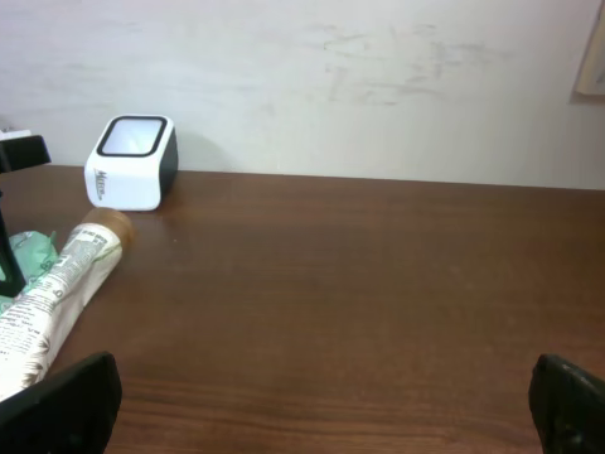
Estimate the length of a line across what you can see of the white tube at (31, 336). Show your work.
Real span: about 4.8 cm
Edges: (6, 311), (53, 358)
Span in the image = sqrt((53 - 6)^2 + (358 - 311)^2) = 66 px
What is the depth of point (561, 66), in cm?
54.6
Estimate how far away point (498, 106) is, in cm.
57.4
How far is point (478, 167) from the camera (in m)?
0.619
